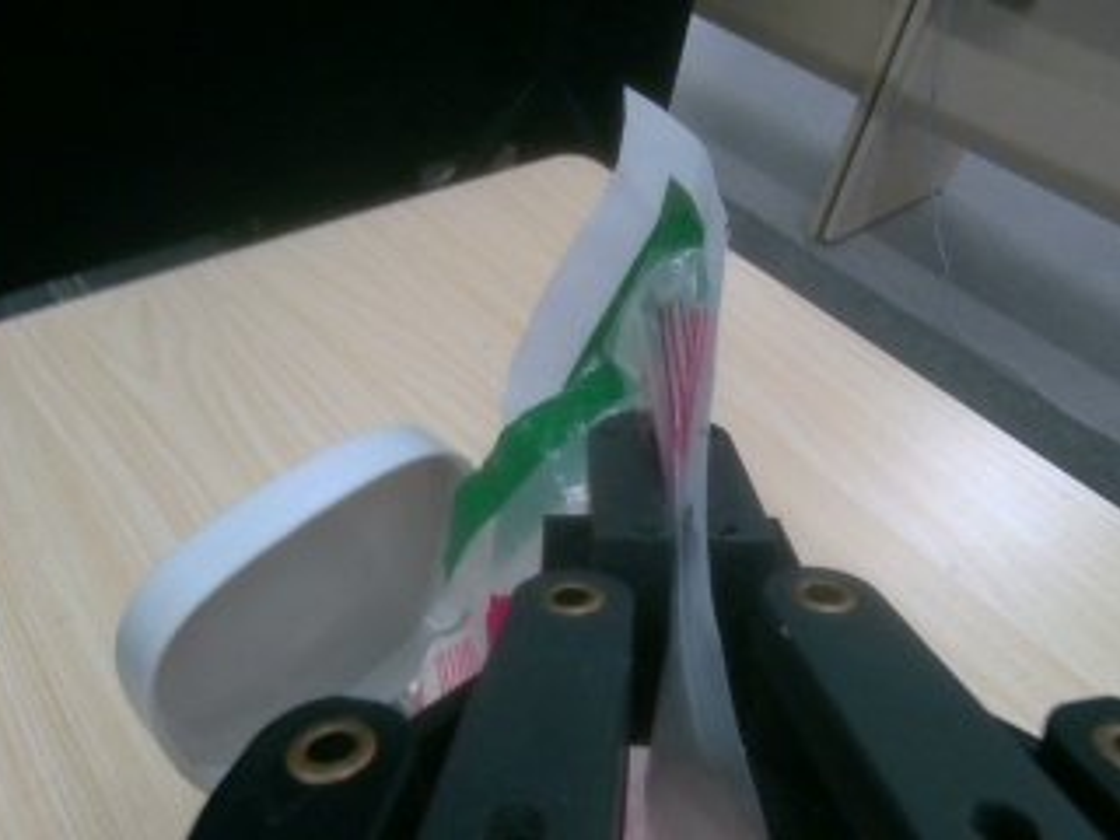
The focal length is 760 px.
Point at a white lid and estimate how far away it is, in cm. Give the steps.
Location: (274, 614)
Endpoints: (126, 691), (445, 532)
Size in pixels = √((445 − 126)² + (691 − 532)²) = 356 px
True size ≈ 6.7 cm
Distance = focal length × true size / size in pixels = 760 × 6.7 / 356 = 14.3 cm
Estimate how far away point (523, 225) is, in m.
0.511
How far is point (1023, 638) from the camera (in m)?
0.340
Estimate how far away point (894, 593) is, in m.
0.347
